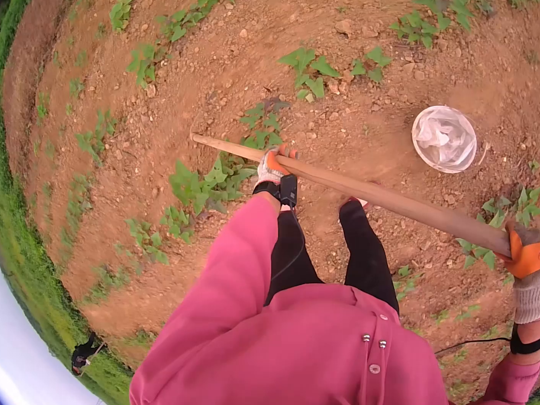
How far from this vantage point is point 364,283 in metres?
0.591

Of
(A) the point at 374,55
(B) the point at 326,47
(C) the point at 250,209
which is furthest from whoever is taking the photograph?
(B) the point at 326,47

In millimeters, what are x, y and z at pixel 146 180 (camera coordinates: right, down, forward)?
(-829, -141, 1403)

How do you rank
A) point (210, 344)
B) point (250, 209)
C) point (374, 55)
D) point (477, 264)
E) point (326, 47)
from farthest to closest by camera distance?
point (477, 264)
point (326, 47)
point (374, 55)
point (250, 209)
point (210, 344)

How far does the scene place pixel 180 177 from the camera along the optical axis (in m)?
0.962

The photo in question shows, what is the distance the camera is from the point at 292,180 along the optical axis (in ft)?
1.596

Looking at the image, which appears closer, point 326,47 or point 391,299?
point 391,299

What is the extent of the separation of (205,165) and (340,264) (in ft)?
2.735

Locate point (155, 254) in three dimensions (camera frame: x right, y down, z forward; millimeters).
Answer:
(-672, 301, 1236)

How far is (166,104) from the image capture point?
1.119 m

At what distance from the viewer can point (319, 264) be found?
116.5 cm

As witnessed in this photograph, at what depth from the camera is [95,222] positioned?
1.652 m

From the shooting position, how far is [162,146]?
1.264m

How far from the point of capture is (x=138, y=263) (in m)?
1.547

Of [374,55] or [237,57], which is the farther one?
[237,57]

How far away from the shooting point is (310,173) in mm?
472

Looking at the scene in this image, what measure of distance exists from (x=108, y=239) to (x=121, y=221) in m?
0.390

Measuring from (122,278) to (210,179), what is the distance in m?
1.511

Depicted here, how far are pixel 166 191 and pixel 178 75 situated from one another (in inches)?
27.02

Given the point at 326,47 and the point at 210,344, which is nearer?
the point at 210,344

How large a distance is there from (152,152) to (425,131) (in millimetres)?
1402

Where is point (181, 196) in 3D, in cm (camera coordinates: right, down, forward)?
(-41.5, -2.7, 104.1)

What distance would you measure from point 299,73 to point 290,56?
0.105 meters
